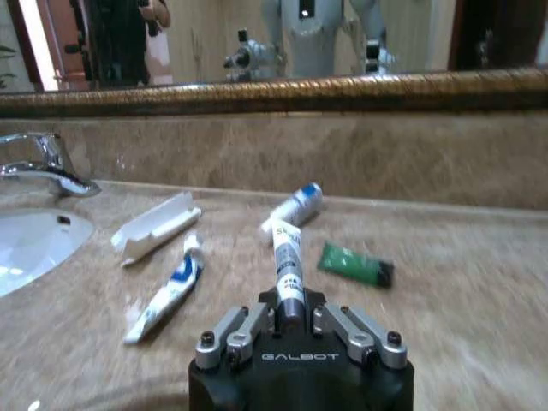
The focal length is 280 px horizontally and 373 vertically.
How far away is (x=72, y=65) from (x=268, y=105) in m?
2.191

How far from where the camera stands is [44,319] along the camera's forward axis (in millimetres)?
356

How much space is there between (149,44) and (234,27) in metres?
1.178

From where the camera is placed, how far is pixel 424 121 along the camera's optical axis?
1.575 ft

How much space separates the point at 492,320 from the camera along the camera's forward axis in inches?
11.91

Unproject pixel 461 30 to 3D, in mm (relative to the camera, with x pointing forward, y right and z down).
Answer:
(1318, 881, -637)

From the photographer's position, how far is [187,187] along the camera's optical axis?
0.665m

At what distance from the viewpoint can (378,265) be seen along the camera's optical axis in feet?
1.171

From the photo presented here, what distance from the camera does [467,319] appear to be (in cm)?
30.7

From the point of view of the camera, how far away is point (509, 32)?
3.673 feet

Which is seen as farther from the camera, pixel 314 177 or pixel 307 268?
pixel 314 177

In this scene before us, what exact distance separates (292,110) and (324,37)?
0.820 metres

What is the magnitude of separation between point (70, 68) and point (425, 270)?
2548mm

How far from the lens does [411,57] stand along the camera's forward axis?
249.7 centimetres

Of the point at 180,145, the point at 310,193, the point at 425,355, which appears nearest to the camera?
the point at 425,355

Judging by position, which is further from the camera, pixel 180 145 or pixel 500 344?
pixel 180 145

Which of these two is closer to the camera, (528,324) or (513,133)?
(528,324)

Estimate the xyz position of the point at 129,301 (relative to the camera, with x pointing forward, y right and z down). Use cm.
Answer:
(37.3, -19.7, 9.3)

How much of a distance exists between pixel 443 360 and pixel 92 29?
1832 mm

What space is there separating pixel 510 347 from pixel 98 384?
1.358 feet

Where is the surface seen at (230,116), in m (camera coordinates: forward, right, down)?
(0.591, -0.096, -0.148)

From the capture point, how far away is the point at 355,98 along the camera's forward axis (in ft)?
1.641

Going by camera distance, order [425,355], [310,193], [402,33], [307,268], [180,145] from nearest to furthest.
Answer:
[425,355] → [307,268] → [310,193] → [180,145] → [402,33]
